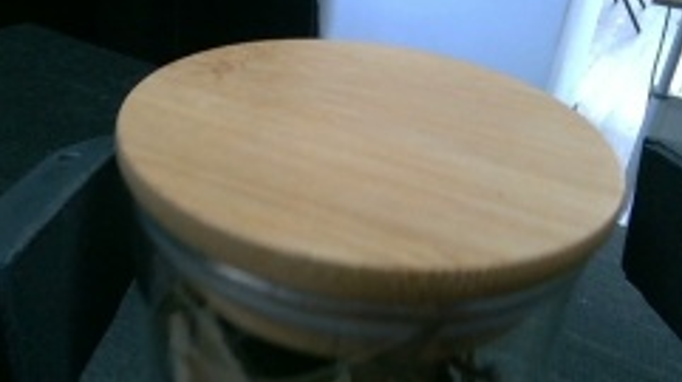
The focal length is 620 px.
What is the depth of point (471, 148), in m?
0.067
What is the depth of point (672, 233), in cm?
8.7
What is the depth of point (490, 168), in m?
0.064
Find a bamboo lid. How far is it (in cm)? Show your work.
Pixel: (366, 171)
Endpoints: (118, 139), (617, 206)
Size in pixels = sqrt((617 - 118)^2 + (206 - 139)^2) = 503 px
True size ≈ 5.0 cm
Distance from the camera = focal length * true size / size in pixels = 620 * 5.0 / 503 = 6.2 cm
